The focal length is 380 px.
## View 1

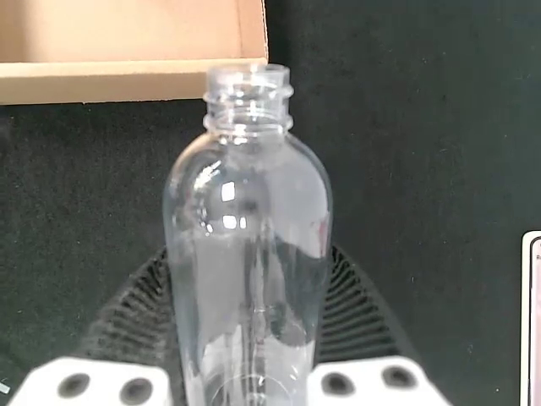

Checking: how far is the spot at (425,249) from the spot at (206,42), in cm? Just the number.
20.8
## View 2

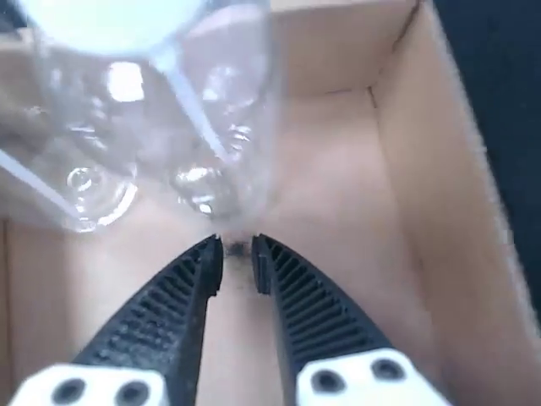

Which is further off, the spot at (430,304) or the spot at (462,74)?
spot at (462,74)
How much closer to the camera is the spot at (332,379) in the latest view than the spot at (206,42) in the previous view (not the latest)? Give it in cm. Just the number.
16.7
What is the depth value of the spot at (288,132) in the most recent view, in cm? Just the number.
15.7
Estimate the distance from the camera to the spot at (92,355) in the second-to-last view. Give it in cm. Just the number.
8.2
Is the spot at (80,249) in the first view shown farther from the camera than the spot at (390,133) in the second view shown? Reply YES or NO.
YES
